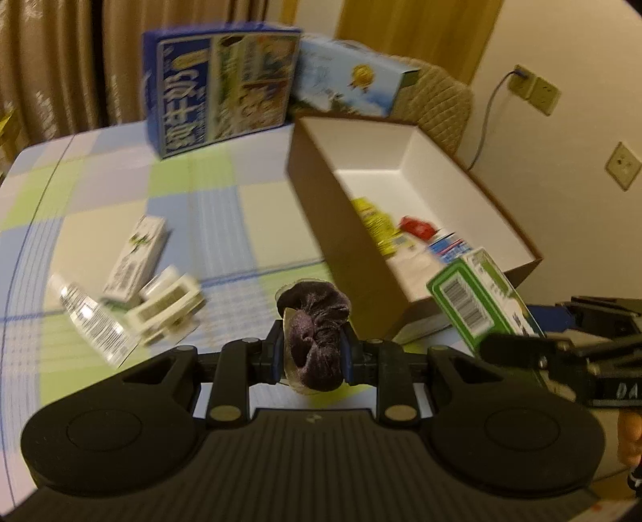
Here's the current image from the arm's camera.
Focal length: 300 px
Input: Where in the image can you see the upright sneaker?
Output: not visible
Input: Give a pixel on the purple scrunchie, and its distance along the optical axis in meters.
Output: (315, 333), 0.14 metres
Input: Distance of point (57, 269) from the lens?
Output: 0.29 metres
